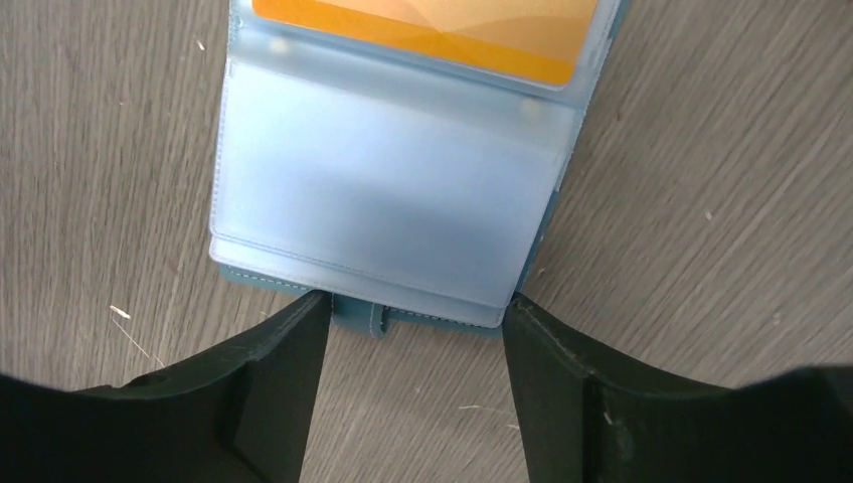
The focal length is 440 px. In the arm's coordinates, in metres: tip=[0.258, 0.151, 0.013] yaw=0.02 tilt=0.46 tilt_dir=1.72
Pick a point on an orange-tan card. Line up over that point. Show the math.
Orange-tan card: pixel (516, 37)
Spot straight below the gripper: (412, 299)
Offset right in the image ≈ 0.027 m
Offset up in the image ≈ 0.081 m
Image right, in the arm's axes = (cos(yaw), sin(yaw)) = (cos(0.02), sin(0.02)) = (1.000, 0.020)
Image up, in the arm's axes = (-sin(yaw), cos(yaw)) = (-0.020, 1.000)
Move = offset right × image right + offset up × image up = 0.027 × (1.000, 0.020) + 0.081 × (-0.020, 1.000) = (0.025, 0.082) m
Target = tip + move = (0.258, 0.151) + (0.025, 0.082) = (0.283, 0.233) m
Distance to move = √(0.025² + 0.082²) = 0.086 m
Lined up to begin with (within 0.02 m)? 0.086 ≥ 0.02, so no
